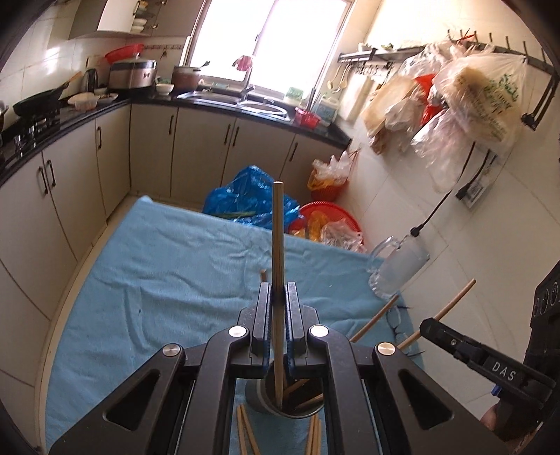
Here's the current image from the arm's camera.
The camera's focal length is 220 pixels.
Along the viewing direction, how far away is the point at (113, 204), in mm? 1146 millimeters
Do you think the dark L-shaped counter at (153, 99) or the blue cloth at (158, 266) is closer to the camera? the blue cloth
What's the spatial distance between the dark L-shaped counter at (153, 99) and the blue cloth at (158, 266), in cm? 119.7 centimeters
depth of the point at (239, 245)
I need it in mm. 446 millimeters
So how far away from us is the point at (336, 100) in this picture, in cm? 137.0 centimeters
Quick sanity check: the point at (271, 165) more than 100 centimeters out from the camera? yes
